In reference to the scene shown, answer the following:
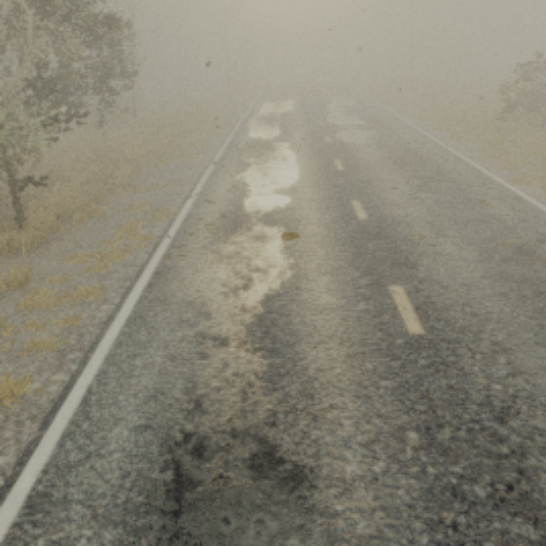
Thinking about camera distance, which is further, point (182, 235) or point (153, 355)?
point (182, 235)

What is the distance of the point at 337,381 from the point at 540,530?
7.47 ft

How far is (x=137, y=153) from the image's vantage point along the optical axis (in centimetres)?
1916

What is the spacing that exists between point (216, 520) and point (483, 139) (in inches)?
809

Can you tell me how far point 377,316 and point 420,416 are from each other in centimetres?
217

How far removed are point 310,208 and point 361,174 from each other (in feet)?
12.2

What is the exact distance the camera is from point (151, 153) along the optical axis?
22451 mm

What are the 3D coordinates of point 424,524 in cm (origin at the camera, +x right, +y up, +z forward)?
(100, -164, 517)

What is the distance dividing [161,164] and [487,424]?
15770 millimetres

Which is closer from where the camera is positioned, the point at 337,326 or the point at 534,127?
the point at 337,326

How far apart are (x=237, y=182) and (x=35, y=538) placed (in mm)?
12208

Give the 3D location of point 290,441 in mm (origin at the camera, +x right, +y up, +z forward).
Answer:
(105, -1345, 6075)

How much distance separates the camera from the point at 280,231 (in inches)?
476

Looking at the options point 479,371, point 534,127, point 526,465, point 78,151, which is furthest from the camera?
point 534,127

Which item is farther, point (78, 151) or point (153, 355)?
point (78, 151)

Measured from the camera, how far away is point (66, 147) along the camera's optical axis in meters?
22.9

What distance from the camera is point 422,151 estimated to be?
20092 mm

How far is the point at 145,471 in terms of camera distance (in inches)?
226

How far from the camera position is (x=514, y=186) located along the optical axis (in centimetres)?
1613

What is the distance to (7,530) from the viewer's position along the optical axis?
516cm

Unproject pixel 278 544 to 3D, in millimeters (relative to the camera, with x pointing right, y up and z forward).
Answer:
(-9, -1754, 4972)

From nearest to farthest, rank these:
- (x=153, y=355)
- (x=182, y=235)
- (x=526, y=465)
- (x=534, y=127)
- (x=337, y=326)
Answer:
(x=526, y=465), (x=153, y=355), (x=337, y=326), (x=182, y=235), (x=534, y=127)

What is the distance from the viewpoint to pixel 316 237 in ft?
38.2
